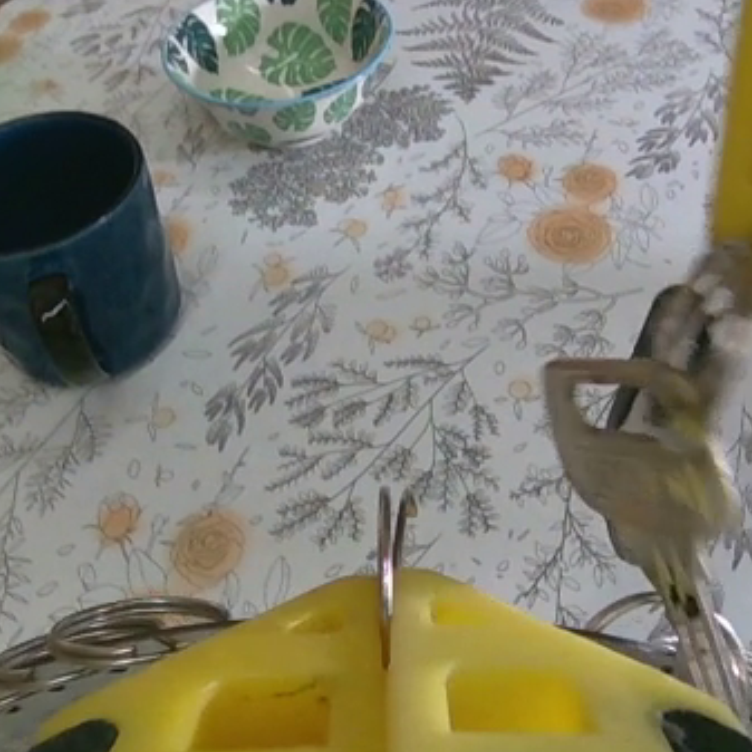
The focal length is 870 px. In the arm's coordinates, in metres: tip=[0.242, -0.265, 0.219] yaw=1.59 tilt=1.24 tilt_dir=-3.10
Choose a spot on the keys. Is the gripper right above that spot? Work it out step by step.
Keys: pixel (650, 467)
Going straight down, the gripper lands: below the picture
Gap right in the picture ≈ 0.031 m
Gap up in the picture ≈ 0.016 m
Picture right, in the arm's axes = (cos(yaw), sin(yaw)) = (cos(1.59), sin(1.59)) = (-0.019, 1.000)
Picture up, in the arm's axes = (-sin(yaw), cos(yaw)) = (-1.000, -0.019)
Move = gap right * picture right + gap up * picture up = 0.031 * (-0.019, 1.000) + 0.016 * (-1.000, -0.019) = (-0.017, 0.031) m
Goal = tip + move = (0.242, -0.265) + (-0.017, 0.031) = (0.225, -0.234) m
Length of the move = sqrt((-0.017)^2 + 0.031^2) = 0.035 m
Lined up (within 0.02 m)? 0.035 >= 0.02, so no
